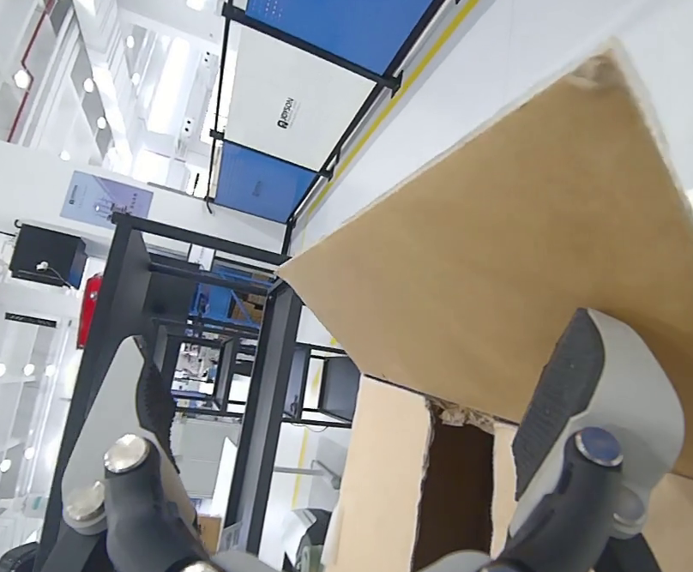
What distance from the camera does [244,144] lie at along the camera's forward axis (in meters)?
3.467

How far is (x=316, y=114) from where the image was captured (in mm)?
3039

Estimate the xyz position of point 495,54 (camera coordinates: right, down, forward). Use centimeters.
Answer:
(60.7, -94.6, 169.4)

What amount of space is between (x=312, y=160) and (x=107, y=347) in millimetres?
3008

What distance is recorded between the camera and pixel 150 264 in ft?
3.269

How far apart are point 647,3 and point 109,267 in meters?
1.430

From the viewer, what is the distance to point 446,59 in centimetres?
213.9

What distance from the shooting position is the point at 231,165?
3731 millimetres

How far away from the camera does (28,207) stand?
351.2 cm

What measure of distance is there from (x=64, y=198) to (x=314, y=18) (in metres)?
2.668

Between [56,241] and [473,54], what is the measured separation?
354.6 centimetres

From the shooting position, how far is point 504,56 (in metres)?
1.630

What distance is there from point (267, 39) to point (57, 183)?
2332mm

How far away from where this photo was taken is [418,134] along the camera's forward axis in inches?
89.49

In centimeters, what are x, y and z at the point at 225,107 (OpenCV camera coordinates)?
(-90.5, -126.5, 309.1)

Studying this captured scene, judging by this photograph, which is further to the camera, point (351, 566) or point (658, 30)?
point (658, 30)

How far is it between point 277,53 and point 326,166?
3.914 feet

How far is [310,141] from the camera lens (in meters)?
3.316

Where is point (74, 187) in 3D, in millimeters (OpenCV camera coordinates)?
(-2348, -808, 3621)
